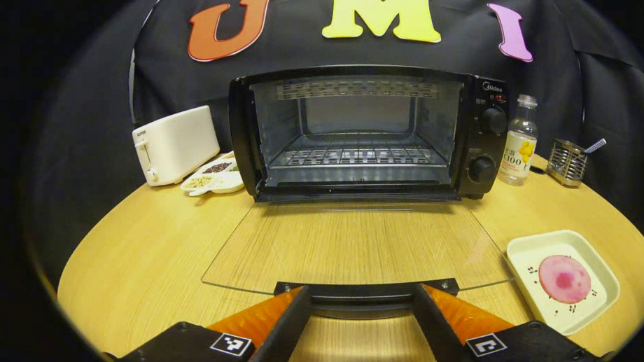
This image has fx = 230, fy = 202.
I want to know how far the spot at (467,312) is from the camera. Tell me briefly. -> Approximately 7.9 centimeters.
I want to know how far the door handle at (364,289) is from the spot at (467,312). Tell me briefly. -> Straight line: 7.6 centimeters.
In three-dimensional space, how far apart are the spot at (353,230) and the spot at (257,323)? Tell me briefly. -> About 16.3 centimeters, straight-line.
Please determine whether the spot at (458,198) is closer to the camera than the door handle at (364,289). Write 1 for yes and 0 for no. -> 0
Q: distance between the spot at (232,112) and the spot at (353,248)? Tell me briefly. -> Close to 22.0 centimeters.
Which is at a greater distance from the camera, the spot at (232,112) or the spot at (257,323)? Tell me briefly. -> Farther: the spot at (232,112)
